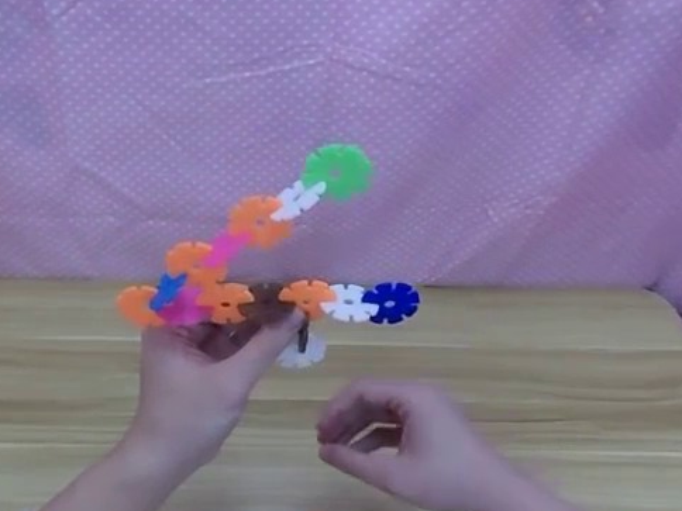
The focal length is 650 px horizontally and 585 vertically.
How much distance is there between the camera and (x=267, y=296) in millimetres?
357

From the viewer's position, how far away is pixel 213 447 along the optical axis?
350mm

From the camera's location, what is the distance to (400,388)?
0.464m

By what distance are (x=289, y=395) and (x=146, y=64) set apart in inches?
15.66

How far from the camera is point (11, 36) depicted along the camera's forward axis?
55.6cm

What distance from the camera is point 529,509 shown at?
1.358 ft

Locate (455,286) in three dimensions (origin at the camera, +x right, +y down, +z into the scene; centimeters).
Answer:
(13.9, 4.3, 83.9)

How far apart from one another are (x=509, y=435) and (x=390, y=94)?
0.372m

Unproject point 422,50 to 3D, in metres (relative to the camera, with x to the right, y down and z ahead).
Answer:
(0.070, -0.199, 0.585)

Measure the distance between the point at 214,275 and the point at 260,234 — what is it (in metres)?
0.042

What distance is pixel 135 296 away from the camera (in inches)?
13.64

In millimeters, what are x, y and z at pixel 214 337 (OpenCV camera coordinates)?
(-78, 57, 396)

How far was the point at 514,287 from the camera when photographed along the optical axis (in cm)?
85.8

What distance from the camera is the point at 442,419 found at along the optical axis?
1.461 feet

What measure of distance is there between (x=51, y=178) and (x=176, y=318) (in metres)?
0.401

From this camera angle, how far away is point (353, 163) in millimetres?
311
